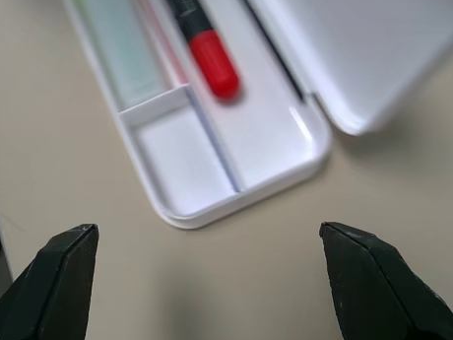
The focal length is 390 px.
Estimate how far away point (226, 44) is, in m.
0.20
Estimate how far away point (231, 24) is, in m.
0.20
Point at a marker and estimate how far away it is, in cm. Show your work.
Pixel: (211, 57)
Opposite edges: (188, 42), (214, 30)
Apparent span = sqrt((214 - 188)^2 + (42 - 30)^2) = 29 px
Actual span: about 1.4 cm
Distance from the camera = focal length * actual span / apparent span = 390 * 1.4 / 29 = 18.8 cm
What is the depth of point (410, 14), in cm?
12.0
